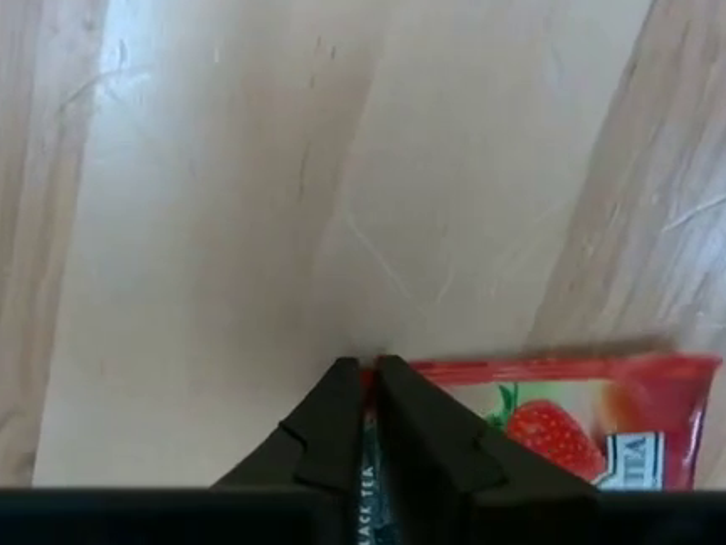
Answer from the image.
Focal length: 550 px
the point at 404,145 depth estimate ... 9.5 centimeters.
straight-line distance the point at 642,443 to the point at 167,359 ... 9.9 centimeters.
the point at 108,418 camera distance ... 9.8 centimeters.
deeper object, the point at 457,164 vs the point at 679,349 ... The point at 679,349.
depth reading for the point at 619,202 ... 10.7 centimeters.
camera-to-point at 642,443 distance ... 11.8 centimeters.
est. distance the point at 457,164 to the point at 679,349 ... 6.7 centimeters.
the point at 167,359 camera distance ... 9.7 centimeters.
